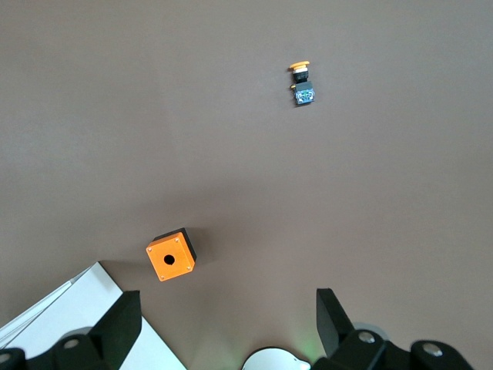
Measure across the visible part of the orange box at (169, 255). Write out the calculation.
Physical size ≈ 8.5 cm
Endpoints: (151, 262), (191, 247)
Apparent size = √((191 - 151)² + (262 - 247)²) = 43 px
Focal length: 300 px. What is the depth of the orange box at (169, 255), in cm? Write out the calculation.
Distance = focal length × physical size / apparent size = 300 × 8.5 / 43 = 59.3 cm
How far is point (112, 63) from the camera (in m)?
0.59
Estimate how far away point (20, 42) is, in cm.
57.7
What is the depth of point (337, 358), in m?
0.09
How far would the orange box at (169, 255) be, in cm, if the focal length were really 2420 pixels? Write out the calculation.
Distance = focal length × physical size / apparent size = 2420 × 8.5 / 43 = 478.4 cm
